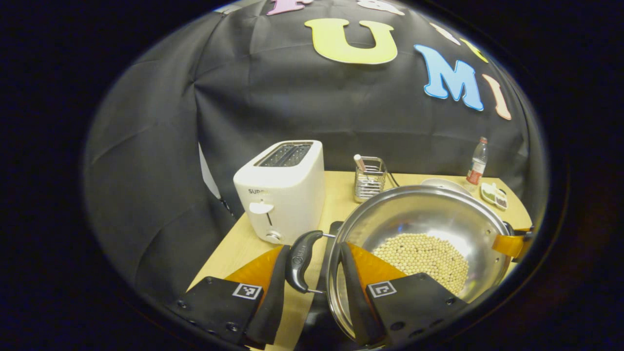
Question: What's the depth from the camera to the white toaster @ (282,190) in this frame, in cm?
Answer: I'd say 20.7 cm.

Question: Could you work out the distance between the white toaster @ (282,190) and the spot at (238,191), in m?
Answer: Roughly 0.082 m.

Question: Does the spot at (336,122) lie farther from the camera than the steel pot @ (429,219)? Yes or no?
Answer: Yes.

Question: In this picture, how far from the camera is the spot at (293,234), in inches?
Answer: I'd say 10.2 in.

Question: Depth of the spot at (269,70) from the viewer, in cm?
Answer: It's 40.2 cm away.

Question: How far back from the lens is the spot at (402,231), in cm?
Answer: Roughly 20.8 cm.

